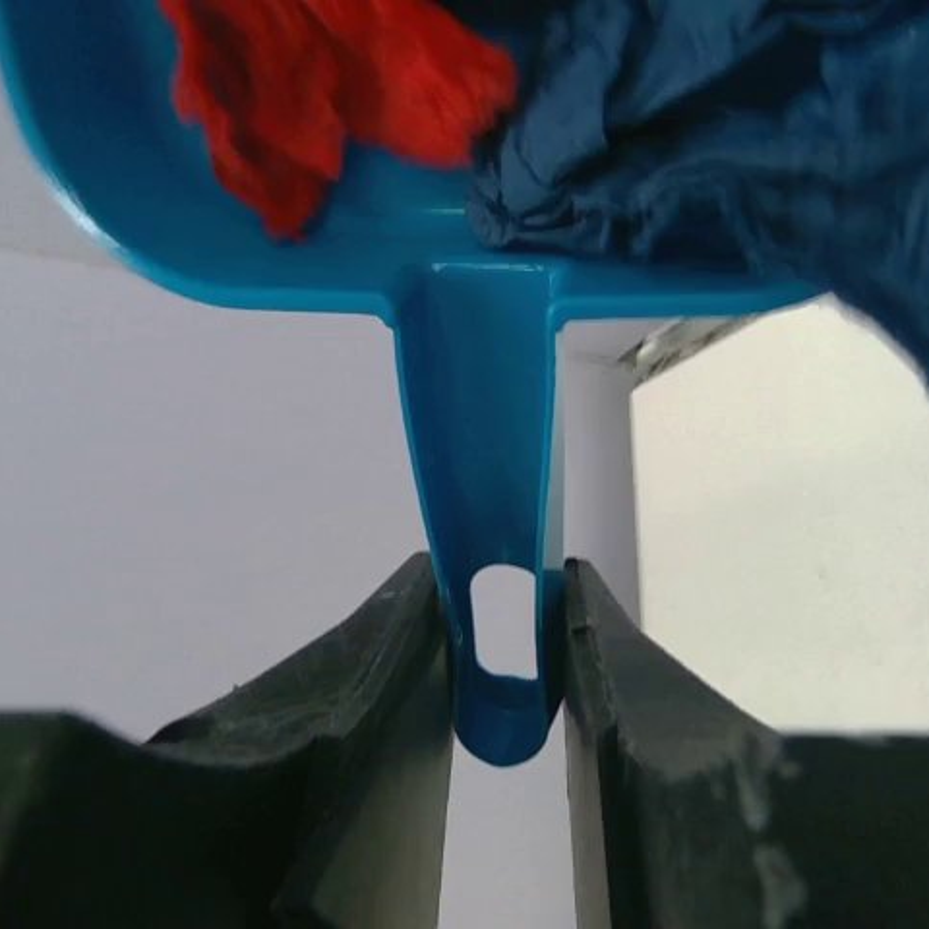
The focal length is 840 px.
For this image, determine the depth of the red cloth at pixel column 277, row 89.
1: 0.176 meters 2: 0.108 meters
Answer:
2
